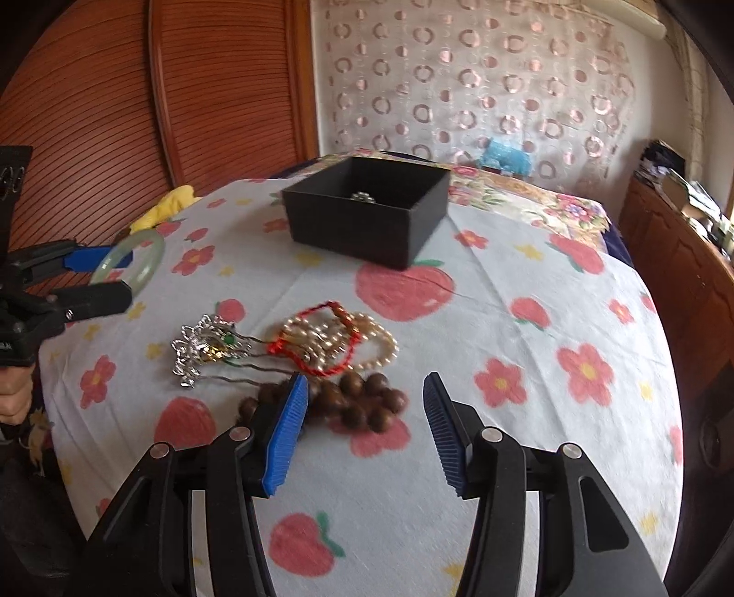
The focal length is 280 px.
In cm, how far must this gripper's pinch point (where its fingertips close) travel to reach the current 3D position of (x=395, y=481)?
5.1

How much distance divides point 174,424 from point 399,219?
0.214m

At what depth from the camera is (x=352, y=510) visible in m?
0.112

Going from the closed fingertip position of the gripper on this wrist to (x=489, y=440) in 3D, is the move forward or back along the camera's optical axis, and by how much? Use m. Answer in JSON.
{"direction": "back", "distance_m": 0.058}

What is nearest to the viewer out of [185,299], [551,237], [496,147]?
[185,299]

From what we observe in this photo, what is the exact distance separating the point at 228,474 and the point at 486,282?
0.742ft

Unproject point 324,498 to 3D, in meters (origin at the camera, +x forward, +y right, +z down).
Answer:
(0.116, -0.021, 0.093)

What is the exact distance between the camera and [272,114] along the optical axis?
1.002 meters

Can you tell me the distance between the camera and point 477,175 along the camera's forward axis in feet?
3.867

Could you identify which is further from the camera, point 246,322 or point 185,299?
point 185,299

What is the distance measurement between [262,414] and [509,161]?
6.840 feet

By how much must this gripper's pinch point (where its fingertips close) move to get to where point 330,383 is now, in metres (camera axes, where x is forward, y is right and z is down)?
(0.022, -0.021, 0.004)

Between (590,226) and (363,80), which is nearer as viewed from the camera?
(590,226)

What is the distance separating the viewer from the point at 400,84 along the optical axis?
5.089ft

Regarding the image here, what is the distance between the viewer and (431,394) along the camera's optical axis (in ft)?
0.345

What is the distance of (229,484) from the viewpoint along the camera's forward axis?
53mm

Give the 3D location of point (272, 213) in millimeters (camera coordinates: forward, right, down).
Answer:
(336, -121, -124)

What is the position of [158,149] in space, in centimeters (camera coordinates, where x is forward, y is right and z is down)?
(63.6, -69.1, -53.5)

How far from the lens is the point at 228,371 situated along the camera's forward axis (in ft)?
0.558

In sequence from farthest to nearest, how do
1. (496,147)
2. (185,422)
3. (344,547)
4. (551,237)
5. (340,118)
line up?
1. (340,118)
2. (496,147)
3. (551,237)
4. (185,422)
5. (344,547)

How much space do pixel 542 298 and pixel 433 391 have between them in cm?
16.7

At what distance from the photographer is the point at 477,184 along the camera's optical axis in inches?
43.94

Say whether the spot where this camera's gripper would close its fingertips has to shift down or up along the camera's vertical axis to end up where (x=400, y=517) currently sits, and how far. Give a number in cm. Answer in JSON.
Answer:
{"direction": "down", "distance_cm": 6.3}

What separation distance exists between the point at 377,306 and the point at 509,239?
0.177 metres

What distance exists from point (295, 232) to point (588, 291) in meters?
0.298

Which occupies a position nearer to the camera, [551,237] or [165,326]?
[165,326]

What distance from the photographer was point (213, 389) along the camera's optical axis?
0.160m
